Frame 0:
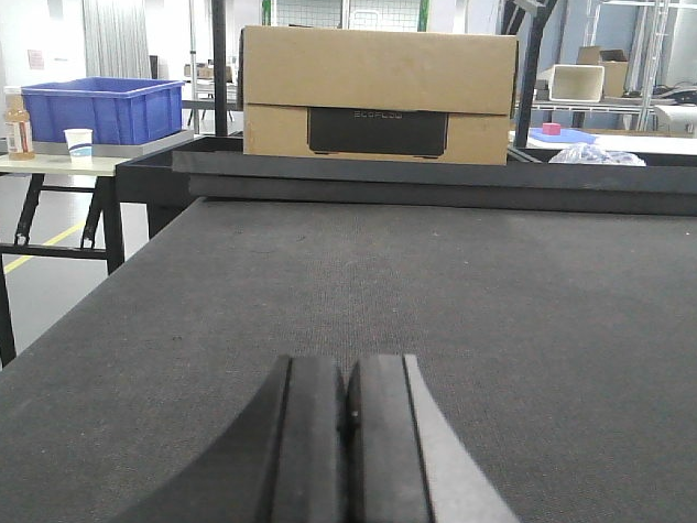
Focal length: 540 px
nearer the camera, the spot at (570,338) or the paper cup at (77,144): the spot at (570,338)
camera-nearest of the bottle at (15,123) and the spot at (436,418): the spot at (436,418)
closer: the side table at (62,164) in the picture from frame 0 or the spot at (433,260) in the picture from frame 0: the spot at (433,260) in the picture from frame 0
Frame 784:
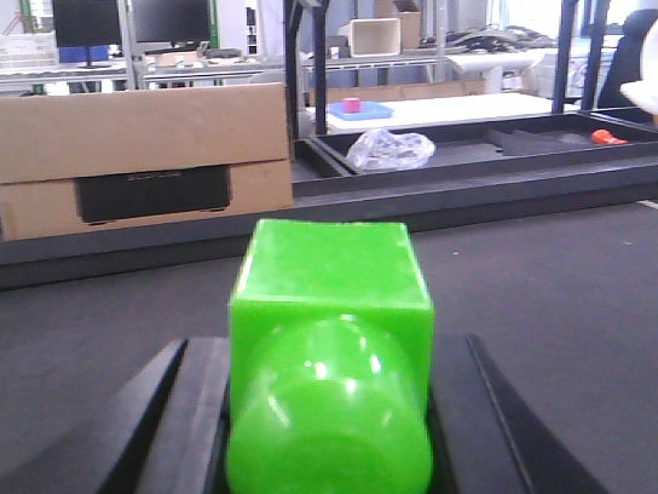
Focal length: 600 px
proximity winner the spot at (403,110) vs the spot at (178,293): the spot at (178,293)
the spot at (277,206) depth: 101.0 centimetres
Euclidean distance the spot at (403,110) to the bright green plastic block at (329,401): 246.9 centimetres
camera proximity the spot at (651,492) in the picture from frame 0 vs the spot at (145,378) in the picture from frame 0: the spot at (651,492) in the picture from frame 0
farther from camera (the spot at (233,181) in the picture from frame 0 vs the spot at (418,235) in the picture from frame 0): the spot at (233,181) in the picture from frame 0
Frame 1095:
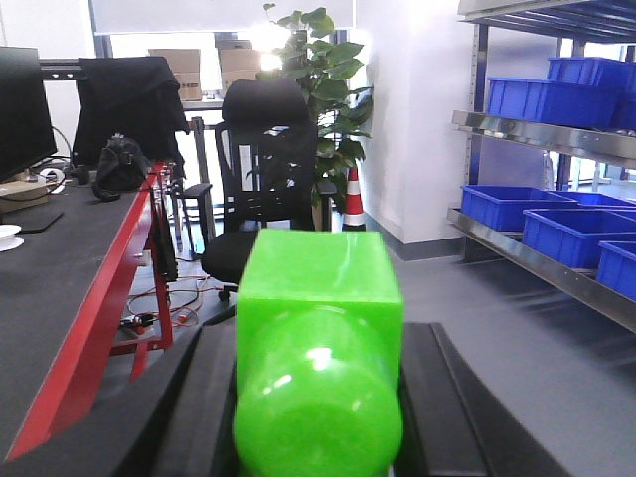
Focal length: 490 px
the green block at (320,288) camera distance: 9.2 centimetres
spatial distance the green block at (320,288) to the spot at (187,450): 3.4 centimetres
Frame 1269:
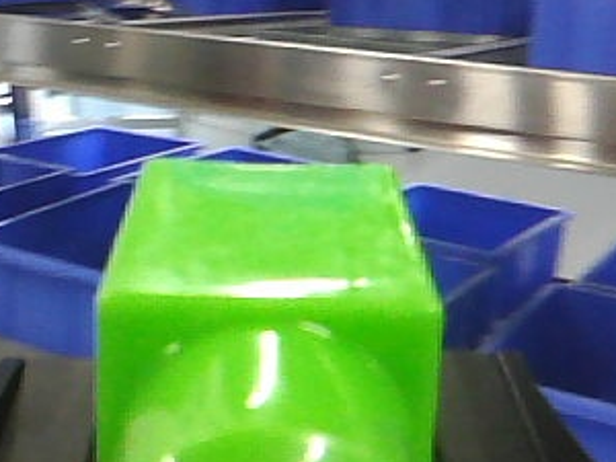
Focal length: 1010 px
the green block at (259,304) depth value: 9.4 centimetres
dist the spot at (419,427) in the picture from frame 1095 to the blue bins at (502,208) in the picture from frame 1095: 235.8 centimetres
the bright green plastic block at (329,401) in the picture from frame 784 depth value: 8.2 centimetres
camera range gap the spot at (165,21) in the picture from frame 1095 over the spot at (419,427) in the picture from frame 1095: 298.4 centimetres
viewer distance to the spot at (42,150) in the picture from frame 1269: 228.7 centimetres
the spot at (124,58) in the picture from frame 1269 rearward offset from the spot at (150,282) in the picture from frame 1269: 123.7 centimetres
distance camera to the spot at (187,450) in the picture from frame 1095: 7.7 centimetres
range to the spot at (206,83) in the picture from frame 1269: 128.8 centimetres
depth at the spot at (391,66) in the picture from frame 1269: 116.7 centimetres
